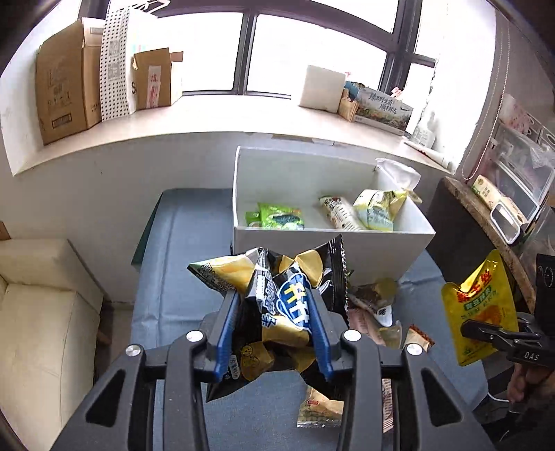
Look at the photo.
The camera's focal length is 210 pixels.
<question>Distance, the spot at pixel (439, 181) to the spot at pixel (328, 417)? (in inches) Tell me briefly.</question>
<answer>Straight-line distance, the spot at pixel (439, 181) to the spot at pixel (328, 417): 30.3 in.</answer>
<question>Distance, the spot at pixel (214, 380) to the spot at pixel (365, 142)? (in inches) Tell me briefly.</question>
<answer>Straight-line distance, the spot at pixel (214, 380) to the spot at pixel (365, 142): 22.7 in.</answer>
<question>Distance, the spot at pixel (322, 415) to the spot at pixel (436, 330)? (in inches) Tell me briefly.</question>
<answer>Straight-line distance, the spot at pixel (322, 415) to the spot at pixel (436, 330): 10.1 in.</answer>
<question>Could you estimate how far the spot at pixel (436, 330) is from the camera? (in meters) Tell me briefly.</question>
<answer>Looking through the camera, the spot at pixel (436, 330) is about 0.270 m away.</answer>
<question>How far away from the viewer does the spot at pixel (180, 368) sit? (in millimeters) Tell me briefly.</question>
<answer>The estimated depth of the spot at pixel (180, 368) from the camera is 60 mm.</answer>
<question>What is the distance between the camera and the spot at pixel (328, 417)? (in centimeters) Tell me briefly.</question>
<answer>Measured from the camera, the spot at pixel (328, 417) is 16.7 cm away.</answer>
